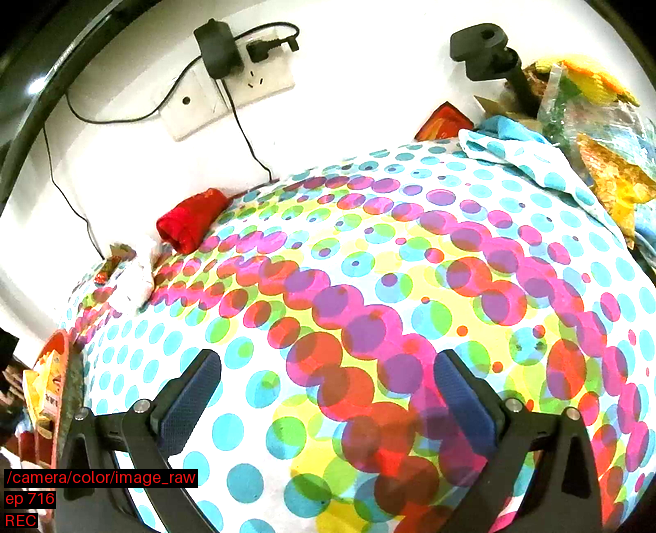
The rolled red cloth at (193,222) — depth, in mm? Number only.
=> 258
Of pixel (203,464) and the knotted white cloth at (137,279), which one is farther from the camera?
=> knotted white cloth at (137,279)
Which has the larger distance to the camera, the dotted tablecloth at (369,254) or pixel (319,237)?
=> pixel (319,237)
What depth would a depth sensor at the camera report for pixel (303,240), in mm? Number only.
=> 216
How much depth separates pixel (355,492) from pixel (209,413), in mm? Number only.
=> 47
